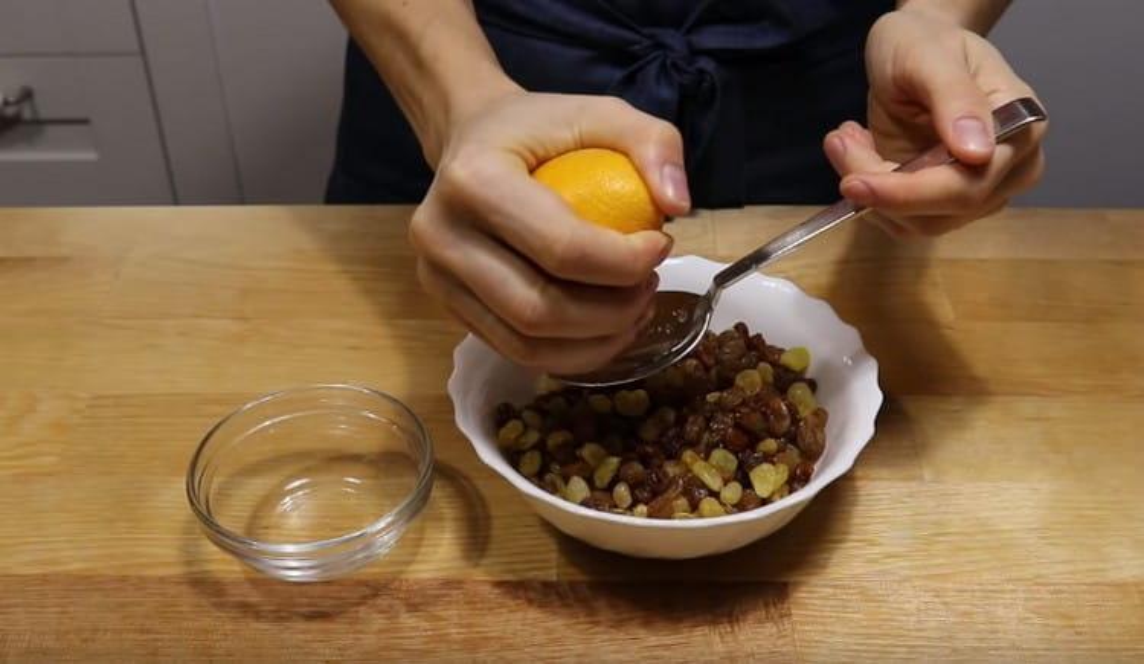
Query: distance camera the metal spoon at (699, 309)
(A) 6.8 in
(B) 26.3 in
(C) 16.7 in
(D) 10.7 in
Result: (B) 26.3 in
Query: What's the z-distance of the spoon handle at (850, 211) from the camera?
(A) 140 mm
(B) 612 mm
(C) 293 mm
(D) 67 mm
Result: (B) 612 mm
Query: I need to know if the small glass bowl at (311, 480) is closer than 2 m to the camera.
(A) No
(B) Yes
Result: (B) Yes
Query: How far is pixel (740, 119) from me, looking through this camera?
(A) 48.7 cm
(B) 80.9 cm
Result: (B) 80.9 cm
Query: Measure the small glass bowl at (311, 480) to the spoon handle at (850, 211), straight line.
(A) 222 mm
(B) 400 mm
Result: (A) 222 mm
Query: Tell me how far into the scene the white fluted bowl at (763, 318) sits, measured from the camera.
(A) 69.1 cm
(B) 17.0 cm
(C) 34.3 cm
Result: (A) 69.1 cm
